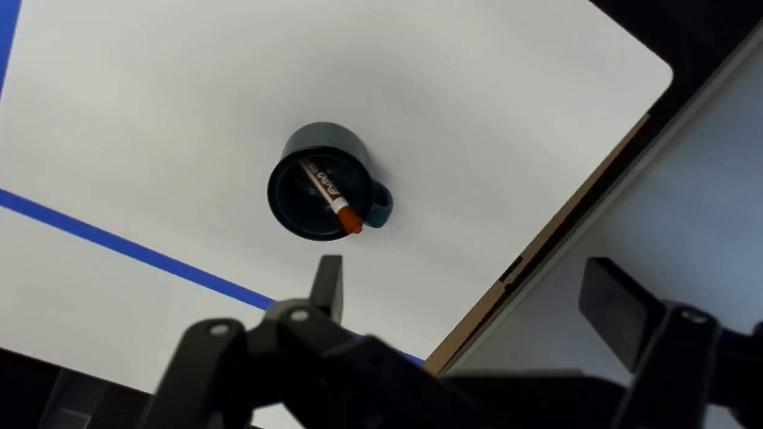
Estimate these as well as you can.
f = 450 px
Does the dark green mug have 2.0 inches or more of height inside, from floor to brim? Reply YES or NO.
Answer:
YES
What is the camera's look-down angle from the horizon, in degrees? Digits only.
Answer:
60
